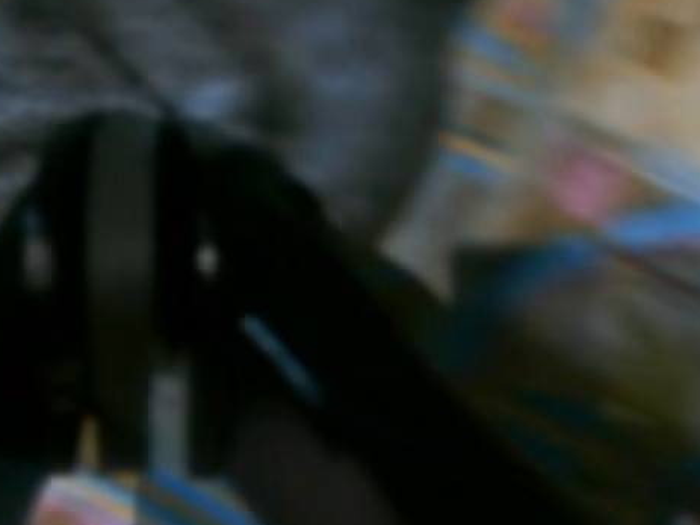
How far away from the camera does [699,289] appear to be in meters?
0.145

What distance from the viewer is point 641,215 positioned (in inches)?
5.63

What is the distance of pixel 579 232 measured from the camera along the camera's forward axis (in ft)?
0.466

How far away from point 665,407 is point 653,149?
0.133 ft

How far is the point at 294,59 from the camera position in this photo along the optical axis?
12.5cm

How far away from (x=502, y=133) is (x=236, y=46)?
0.144 ft

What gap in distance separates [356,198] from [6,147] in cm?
5.4

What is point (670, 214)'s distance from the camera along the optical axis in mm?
143

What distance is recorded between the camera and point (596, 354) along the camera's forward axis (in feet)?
0.472

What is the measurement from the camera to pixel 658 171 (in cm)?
14.3

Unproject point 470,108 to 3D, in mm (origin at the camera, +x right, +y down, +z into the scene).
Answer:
(17, -24, 134)

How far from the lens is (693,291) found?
145 mm

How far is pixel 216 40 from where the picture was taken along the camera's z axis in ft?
0.405

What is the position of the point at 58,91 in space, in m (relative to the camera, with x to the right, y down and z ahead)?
(-0.044, -0.026, 0.119)

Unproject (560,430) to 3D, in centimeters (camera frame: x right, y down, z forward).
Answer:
(3.2, 2.6, 14.4)

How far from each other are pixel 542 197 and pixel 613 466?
0.145ft
